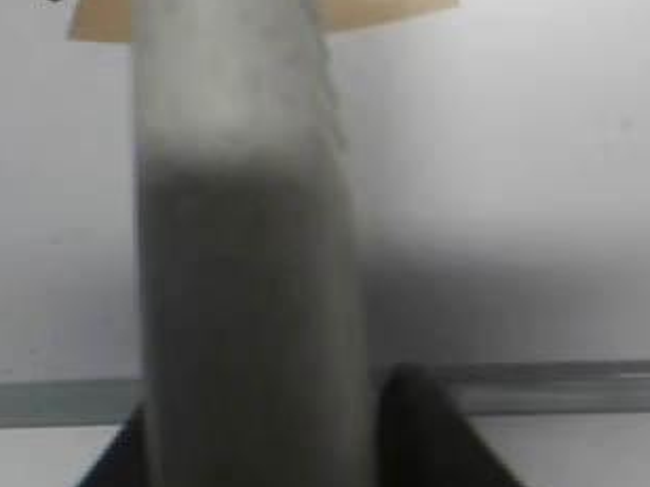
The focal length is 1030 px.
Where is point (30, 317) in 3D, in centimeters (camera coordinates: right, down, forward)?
(-5.1, 1.3, 17.9)

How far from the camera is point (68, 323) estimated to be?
0.178 metres

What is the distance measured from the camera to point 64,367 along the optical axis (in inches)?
7.08

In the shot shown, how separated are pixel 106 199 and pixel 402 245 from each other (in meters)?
0.050

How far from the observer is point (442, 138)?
0.164 m

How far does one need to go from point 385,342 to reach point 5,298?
6.6 cm

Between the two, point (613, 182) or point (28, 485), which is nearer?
point (613, 182)

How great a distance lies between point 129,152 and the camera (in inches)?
6.75

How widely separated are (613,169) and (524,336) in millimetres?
30

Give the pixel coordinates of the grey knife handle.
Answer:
(239,195)

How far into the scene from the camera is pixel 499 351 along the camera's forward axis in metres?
0.168

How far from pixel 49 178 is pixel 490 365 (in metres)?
0.080

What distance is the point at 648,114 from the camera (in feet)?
0.519

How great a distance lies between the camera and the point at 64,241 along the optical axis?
176mm

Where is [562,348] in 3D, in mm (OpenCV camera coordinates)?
(38, 17, 166)

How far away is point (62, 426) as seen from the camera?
0.186 metres
